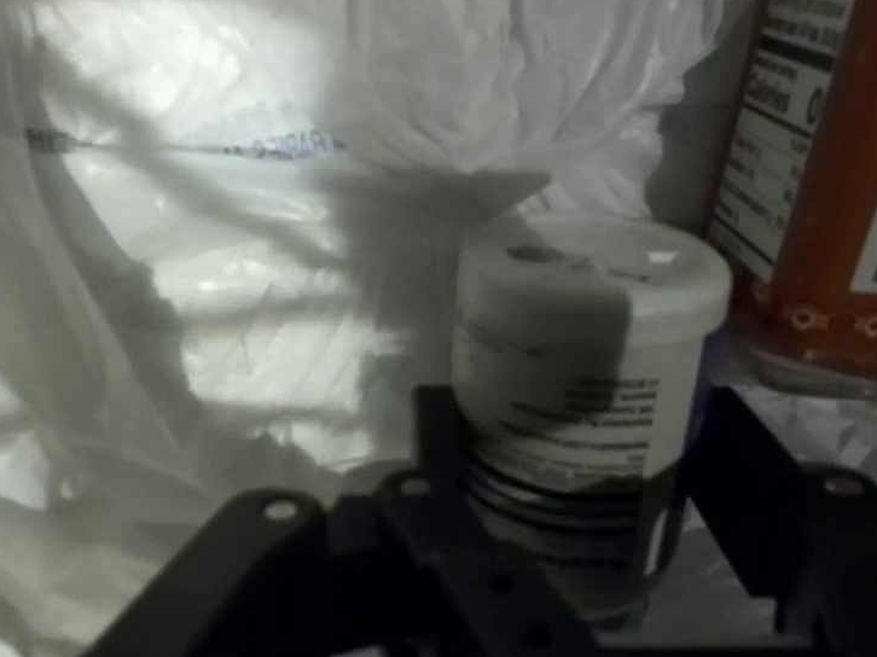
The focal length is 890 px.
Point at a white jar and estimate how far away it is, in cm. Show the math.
Position in the image: (590, 291)
Edge pixels: (453, 386), (690, 434)
Apparent size = √((690 - 453)² + (434 - 386)²) = 242 px
Real size ≈ 4.0 cm
Depth = focal length × real size / apparent size = 890 × 4.0 / 242 = 14.7 cm
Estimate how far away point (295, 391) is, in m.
0.182
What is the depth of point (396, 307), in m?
0.174
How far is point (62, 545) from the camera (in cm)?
14.4
